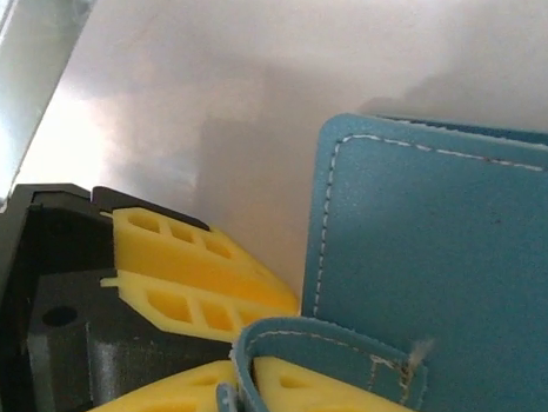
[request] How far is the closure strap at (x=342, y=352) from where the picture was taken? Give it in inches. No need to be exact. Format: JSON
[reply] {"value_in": 4}
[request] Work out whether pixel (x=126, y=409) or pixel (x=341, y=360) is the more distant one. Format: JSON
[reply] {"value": "pixel (x=341, y=360)"}
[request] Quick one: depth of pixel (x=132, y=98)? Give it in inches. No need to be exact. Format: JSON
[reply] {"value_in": 6}
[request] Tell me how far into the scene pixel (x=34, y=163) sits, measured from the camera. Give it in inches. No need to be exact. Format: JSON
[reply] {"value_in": 9}
